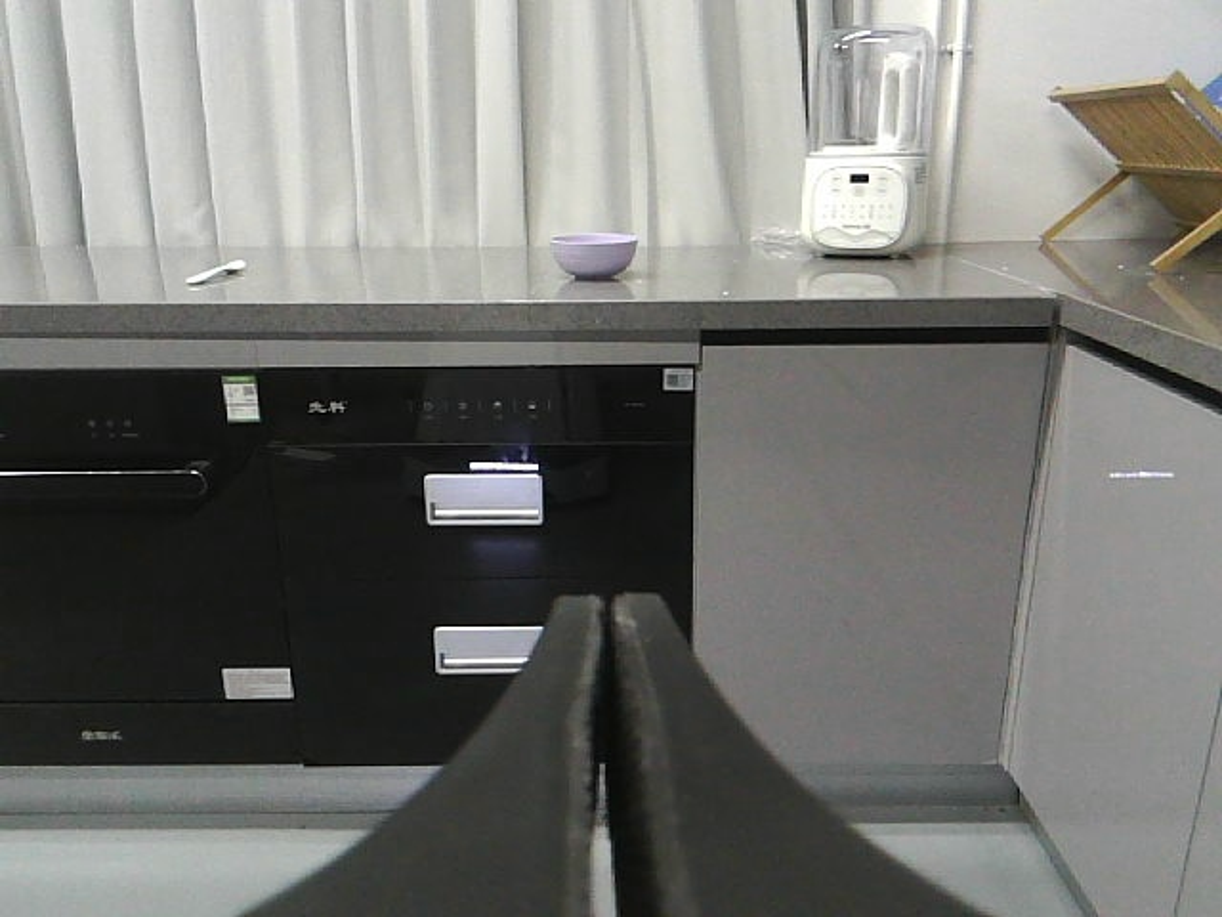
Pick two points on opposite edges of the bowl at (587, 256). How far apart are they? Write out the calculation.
Real span ≈ 11.3 cm
Edges: (554, 256), (632, 256)
Span in the image = 632 − 554 = 78 px
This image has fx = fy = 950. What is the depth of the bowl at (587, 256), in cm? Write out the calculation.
Depth = focal length × real span / span in the image = 950 × 11.3 / 78 = 137.6 cm
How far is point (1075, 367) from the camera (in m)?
1.189
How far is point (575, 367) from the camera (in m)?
1.266
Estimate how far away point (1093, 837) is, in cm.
115.4
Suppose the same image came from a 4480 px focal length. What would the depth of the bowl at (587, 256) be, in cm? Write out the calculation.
Depth = focal length × real span / span in the image = 4480 × 11.3 / 78 = 649.0 cm
